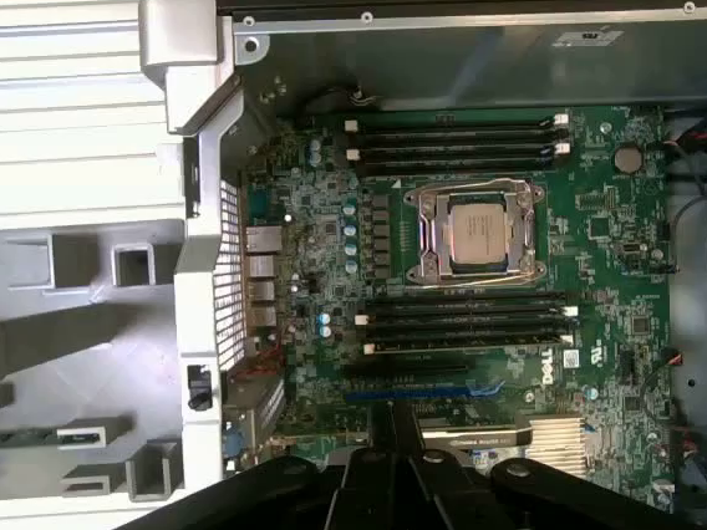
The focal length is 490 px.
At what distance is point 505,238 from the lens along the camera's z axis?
13.79 inches

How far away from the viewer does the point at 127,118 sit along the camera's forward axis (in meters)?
0.380

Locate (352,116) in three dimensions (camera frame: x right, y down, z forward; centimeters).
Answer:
(0.0, -10.8, 35.6)

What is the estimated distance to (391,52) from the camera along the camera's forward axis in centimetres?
24.8

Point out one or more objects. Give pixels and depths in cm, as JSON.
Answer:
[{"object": "motherboard", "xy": [598, 235], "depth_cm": 35.4}]

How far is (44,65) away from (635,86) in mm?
432

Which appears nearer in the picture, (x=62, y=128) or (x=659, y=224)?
(x=659, y=224)

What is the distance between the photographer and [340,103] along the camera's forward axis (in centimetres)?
33.9

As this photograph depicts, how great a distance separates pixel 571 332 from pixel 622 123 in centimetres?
15.7

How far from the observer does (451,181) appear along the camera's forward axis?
356 mm

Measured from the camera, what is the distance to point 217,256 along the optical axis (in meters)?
0.215

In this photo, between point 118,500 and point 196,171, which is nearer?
point 196,171

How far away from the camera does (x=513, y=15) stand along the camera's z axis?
0.684 ft

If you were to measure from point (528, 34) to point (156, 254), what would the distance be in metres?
0.267

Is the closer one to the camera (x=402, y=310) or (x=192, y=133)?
(x=192, y=133)

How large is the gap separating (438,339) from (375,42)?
208 mm

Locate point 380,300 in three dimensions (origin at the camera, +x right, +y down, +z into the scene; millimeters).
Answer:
(19, 26, 353)

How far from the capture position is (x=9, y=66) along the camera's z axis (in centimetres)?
38.1
